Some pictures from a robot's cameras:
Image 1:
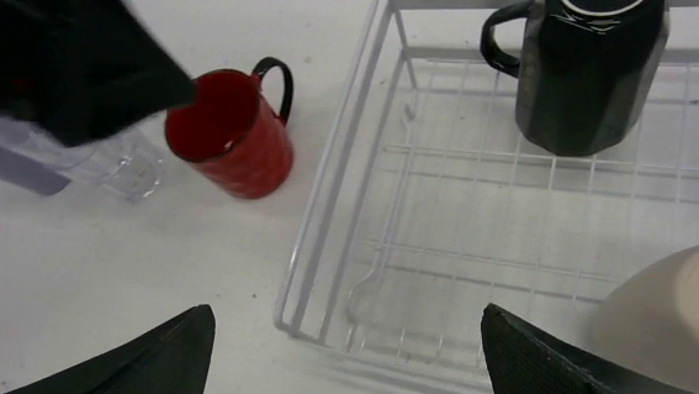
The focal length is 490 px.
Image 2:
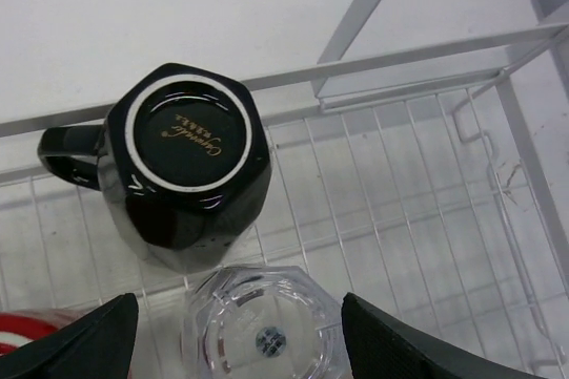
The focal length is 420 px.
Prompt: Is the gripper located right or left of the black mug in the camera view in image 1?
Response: left

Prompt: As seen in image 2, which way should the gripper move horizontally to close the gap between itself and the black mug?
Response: left

